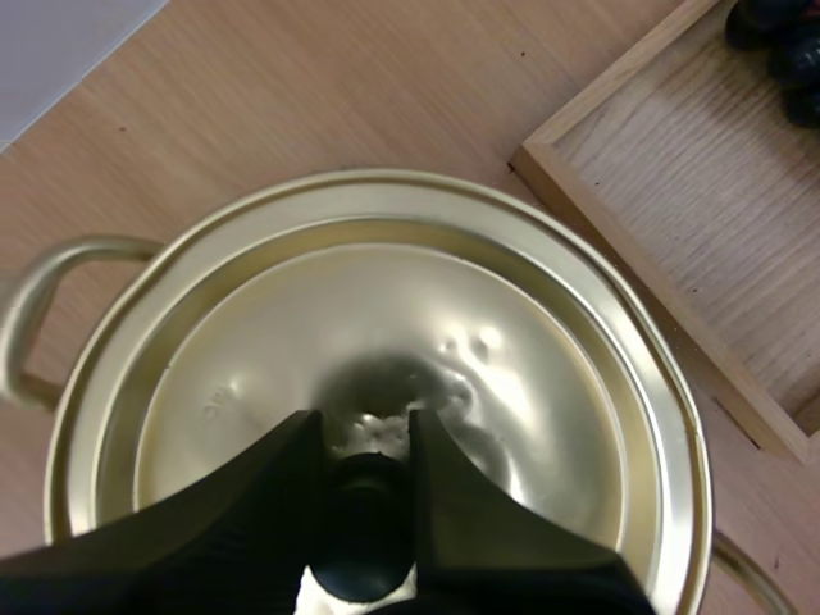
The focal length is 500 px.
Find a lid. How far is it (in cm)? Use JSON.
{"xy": [368, 297], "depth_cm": 14.0}
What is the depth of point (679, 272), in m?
0.20
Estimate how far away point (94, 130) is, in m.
0.21
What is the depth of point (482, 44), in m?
0.21
